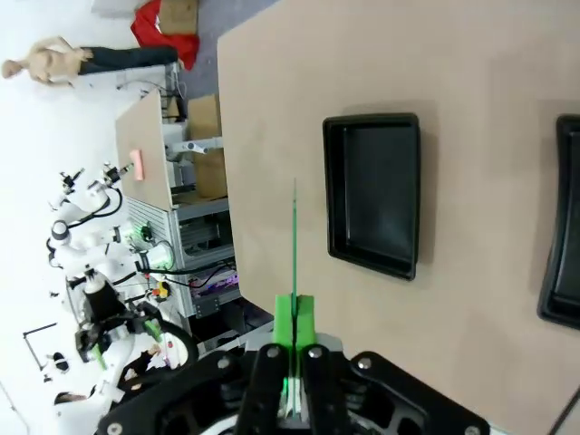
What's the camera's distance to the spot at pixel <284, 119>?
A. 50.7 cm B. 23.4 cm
A
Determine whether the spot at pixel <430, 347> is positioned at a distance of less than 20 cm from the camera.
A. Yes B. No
B
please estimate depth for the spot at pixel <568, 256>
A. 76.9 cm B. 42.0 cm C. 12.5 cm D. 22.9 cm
D
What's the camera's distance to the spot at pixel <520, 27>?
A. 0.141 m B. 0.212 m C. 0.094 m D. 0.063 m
B
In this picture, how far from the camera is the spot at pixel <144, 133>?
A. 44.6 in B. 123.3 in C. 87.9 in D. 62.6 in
D
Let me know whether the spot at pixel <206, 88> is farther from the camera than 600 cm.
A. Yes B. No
B
